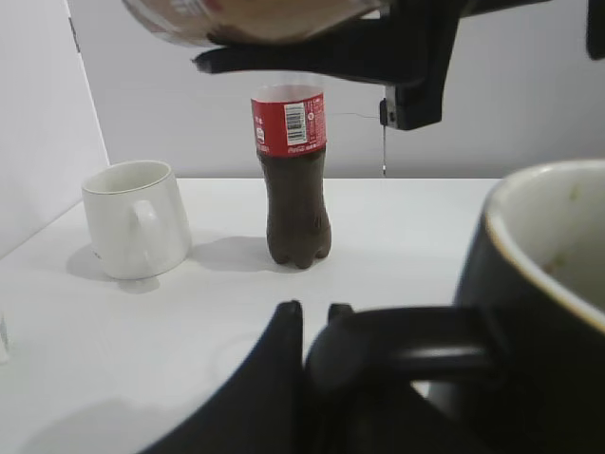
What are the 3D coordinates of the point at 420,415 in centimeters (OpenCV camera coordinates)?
(1.7, 2.8, 7.1)

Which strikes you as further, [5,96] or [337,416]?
[5,96]

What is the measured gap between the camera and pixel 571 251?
0.346 ft

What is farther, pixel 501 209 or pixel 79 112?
pixel 79 112

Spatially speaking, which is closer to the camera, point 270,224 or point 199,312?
point 199,312

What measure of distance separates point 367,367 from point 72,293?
42.1 centimetres

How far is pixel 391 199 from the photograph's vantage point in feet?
1.831

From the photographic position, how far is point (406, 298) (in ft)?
1.269

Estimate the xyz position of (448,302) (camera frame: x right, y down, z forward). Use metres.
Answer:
(0.117, 0.060, 0.379)

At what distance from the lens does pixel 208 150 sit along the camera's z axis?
2.155 feet

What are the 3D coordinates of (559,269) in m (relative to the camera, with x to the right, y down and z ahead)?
(0.058, 0.009, 0.107)

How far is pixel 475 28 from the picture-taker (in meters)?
0.550

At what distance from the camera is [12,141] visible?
1.672 ft

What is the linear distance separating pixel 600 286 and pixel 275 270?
340 millimetres

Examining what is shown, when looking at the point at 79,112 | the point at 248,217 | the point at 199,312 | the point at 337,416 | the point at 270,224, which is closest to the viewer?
the point at 337,416

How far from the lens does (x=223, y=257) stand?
1.520ft

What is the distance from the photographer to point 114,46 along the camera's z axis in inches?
23.95

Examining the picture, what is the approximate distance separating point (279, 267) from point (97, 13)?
42.0 centimetres

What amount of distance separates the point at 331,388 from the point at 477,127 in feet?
1.954

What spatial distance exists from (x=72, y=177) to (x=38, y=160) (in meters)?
0.061

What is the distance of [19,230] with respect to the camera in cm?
52.2

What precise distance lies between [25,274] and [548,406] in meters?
0.496

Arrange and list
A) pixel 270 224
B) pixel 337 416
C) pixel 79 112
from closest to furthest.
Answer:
pixel 337 416 → pixel 270 224 → pixel 79 112
